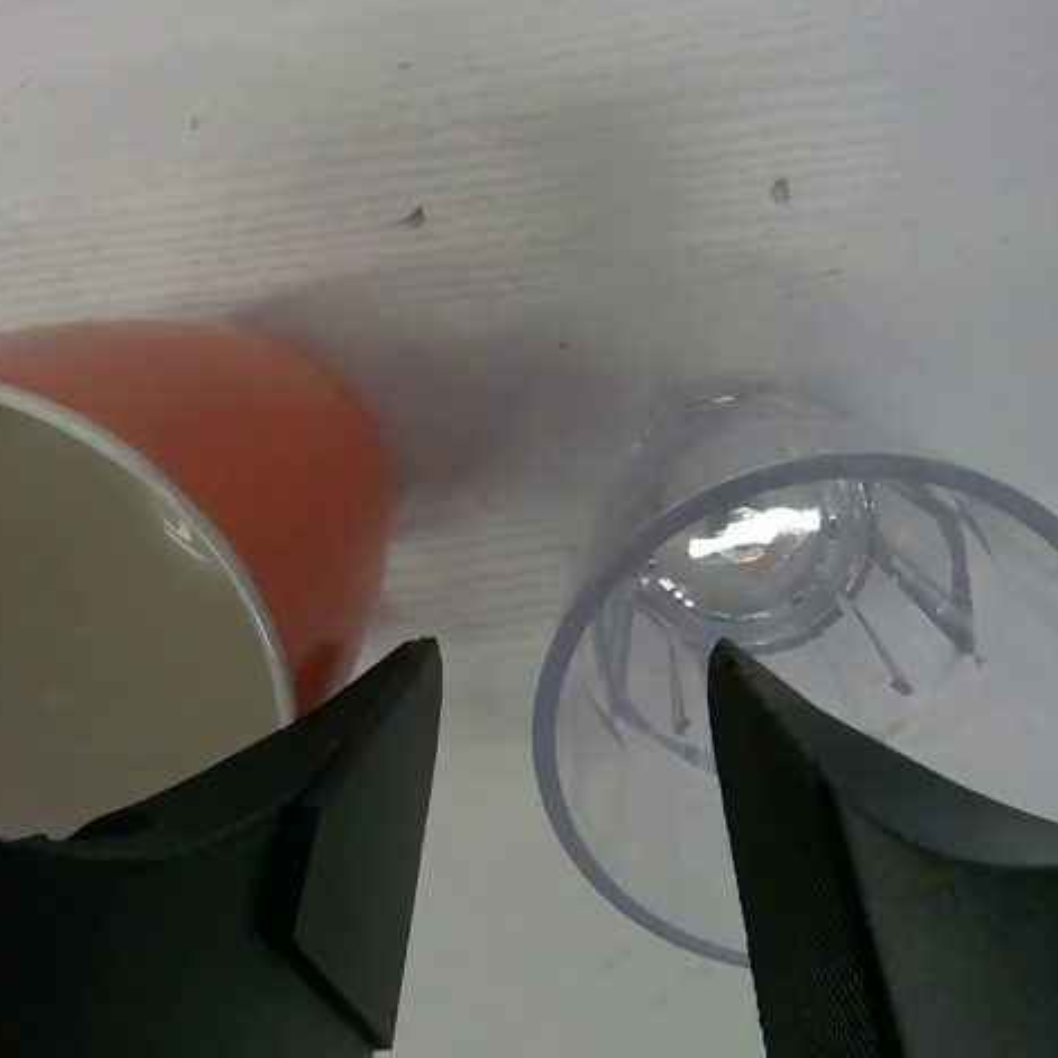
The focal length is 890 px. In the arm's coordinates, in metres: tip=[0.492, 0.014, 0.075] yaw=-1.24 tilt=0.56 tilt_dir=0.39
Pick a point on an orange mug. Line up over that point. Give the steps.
Orange mug: pixel (52, 670)
Spot straight below the gripper: (580, 531)
Offset right in the picture ≈ -0.094 m
Offset up in the picture ≈ -0.010 m
Picture right, in the arm's axes = (cos(yaw), sin(yaw)) = (cos(-1.24), sin(-1.24)) = (0.325, -0.946)
Picture up, in the arm's axes = (-sin(yaw), cos(yaw)) = (0.946, 0.325)
Move = offset right × picture right + offset up × picture up = -0.094 × (0.325, -0.946) + (-0.010) × (0.946, 0.325) = (-0.040, 0.086) m
Target = tip + move = (0.492, 0.014) + (-0.040, 0.086) = (0.452, 0.100) m
Distance to move = √((-0.040)² + 0.086²) = 0.095 m
Already lined up (within 0.02 m)? 0.095 ≥ 0.02, so no
